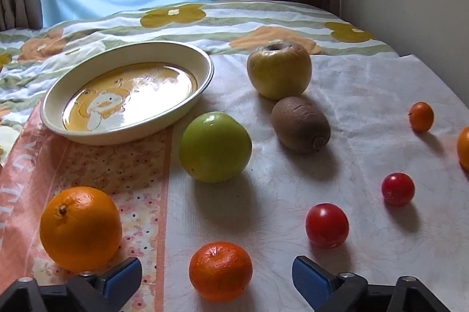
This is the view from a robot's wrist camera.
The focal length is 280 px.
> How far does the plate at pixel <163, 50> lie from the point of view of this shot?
Approx. 340 mm.
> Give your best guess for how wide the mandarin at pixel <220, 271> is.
Approx. 39 mm.
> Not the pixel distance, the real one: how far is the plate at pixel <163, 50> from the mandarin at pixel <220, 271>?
Approx. 313 mm.
